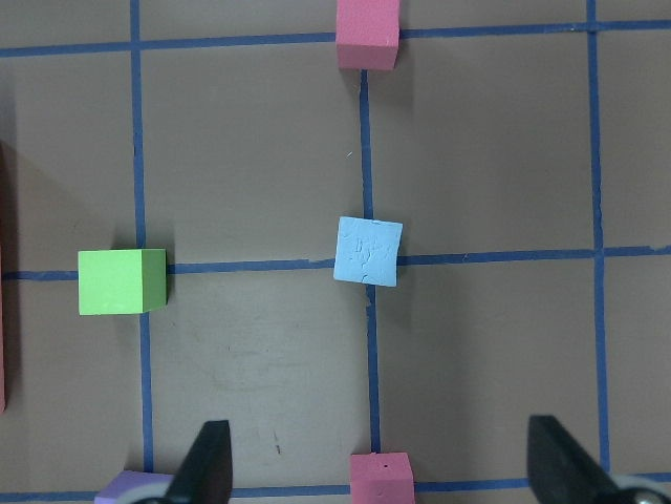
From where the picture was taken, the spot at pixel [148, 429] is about 518 mm away.
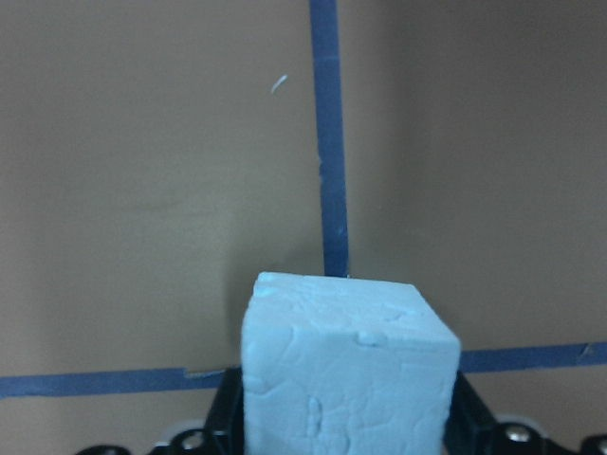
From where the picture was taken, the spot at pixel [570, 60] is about 164 mm away.
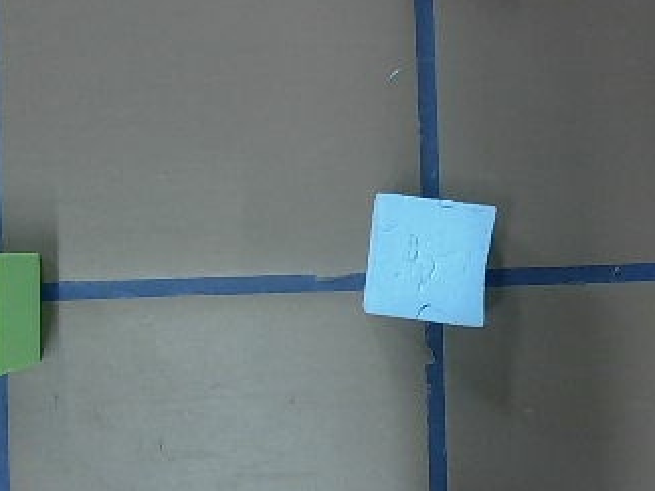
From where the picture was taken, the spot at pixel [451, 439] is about 513 mm away.
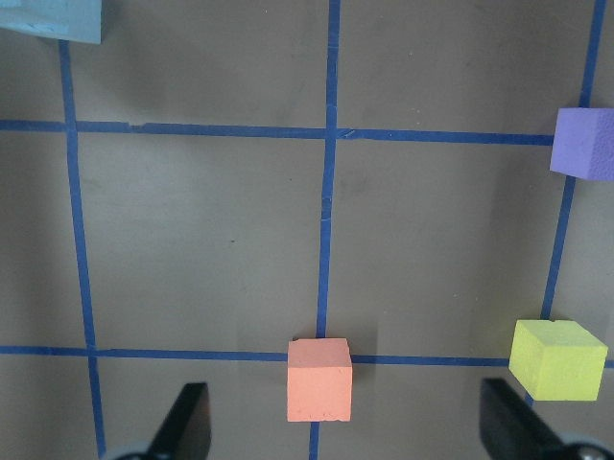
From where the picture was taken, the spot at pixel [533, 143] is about 426 mm away.
